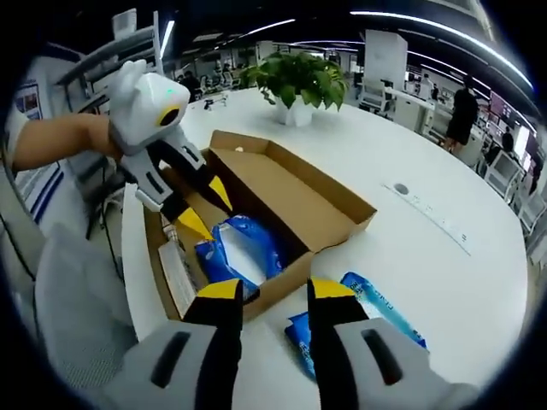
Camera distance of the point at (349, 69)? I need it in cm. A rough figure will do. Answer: approx. 412 centimetres
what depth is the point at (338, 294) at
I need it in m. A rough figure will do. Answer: approx. 0.08 metres
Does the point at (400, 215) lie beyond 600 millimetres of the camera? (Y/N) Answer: N
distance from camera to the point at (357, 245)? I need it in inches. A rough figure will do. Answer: approx. 10 inches
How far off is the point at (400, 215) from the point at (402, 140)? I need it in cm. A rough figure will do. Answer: approx. 47 centimetres
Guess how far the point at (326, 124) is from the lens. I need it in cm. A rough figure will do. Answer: approx. 65 centimetres
